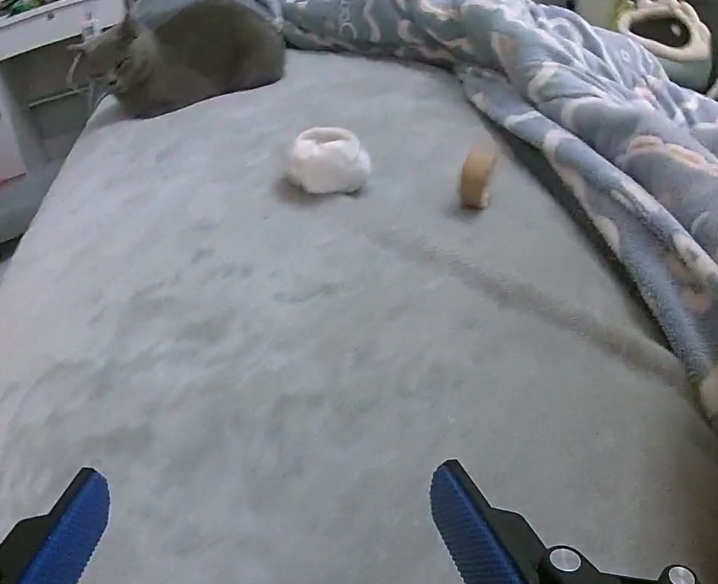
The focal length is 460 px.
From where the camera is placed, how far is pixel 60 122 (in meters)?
1.444

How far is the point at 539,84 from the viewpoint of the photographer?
456 millimetres

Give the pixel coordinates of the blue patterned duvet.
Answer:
[644,137]

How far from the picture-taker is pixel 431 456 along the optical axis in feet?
0.605

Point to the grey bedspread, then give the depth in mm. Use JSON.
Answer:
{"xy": [270, 361], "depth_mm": 221}

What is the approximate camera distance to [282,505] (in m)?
0.162

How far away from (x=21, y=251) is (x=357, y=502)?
1.147 feet

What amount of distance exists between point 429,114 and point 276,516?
0.525 m

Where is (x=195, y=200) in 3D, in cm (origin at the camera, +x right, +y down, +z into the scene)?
(-13.0, -7.7, 35.1)

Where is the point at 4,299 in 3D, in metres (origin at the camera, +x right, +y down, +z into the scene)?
(-0.257, -0.001, 0.264)

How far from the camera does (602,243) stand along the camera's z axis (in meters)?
0.330

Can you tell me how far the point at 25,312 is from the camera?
0.247 m

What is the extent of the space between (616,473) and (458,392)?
89 millimetres

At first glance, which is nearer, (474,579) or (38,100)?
(474,579)

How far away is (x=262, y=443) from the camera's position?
0.602 ft

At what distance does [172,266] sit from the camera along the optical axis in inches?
11.02

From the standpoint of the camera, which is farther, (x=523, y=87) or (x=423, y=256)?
(x=523, y=87)

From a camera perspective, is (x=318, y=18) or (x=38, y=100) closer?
(x=318, y=18)

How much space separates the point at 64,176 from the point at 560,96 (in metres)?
0.550
